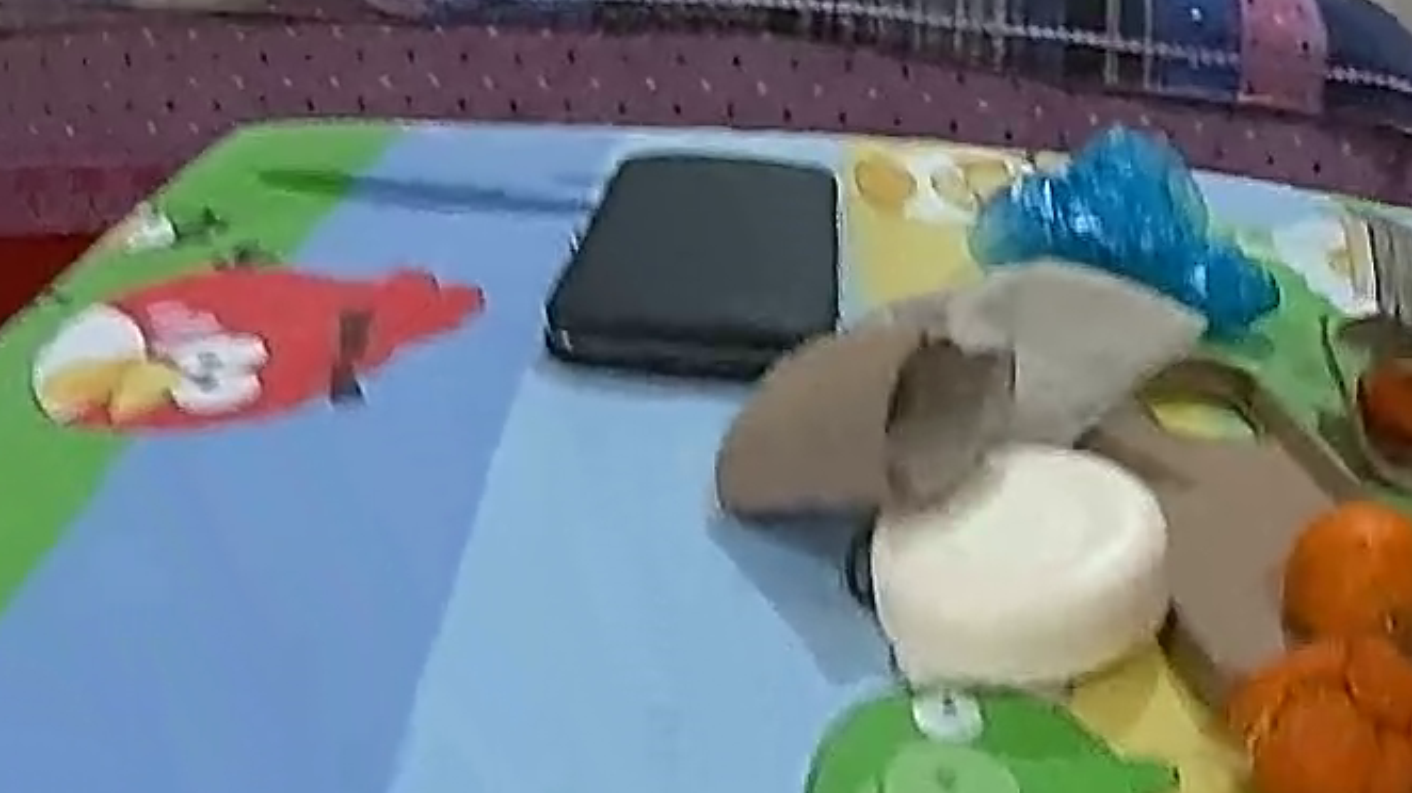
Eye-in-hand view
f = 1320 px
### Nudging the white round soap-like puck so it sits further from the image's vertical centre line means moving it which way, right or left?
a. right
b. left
a

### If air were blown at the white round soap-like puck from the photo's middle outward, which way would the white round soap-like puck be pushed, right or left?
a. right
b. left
a

